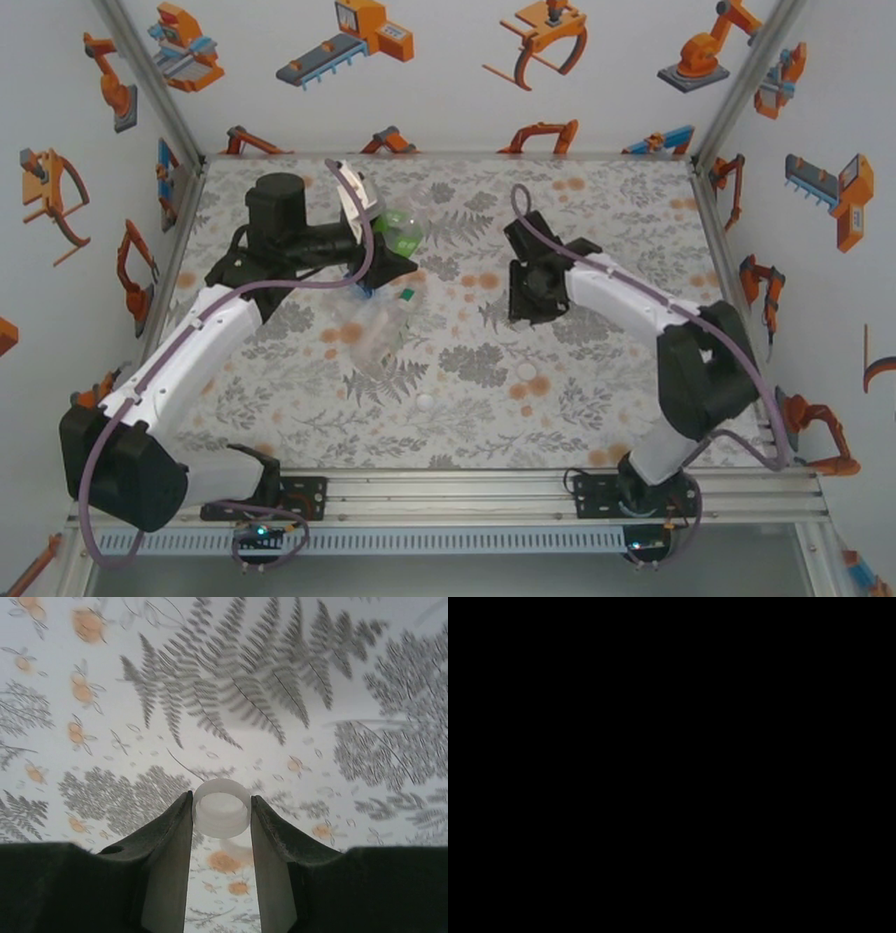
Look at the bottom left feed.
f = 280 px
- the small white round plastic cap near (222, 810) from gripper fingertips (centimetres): 0.9
